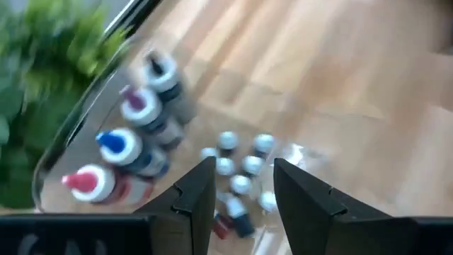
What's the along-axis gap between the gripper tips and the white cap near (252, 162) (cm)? 10.4 cm
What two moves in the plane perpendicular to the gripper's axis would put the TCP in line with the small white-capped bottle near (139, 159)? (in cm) 8.6 cm to the left / 3.4 cm down
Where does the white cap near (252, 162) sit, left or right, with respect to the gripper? right
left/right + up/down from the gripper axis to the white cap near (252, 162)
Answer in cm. 1.3 cm to the right / 5.2 cm down
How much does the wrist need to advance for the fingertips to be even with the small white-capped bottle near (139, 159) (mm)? 77 mm
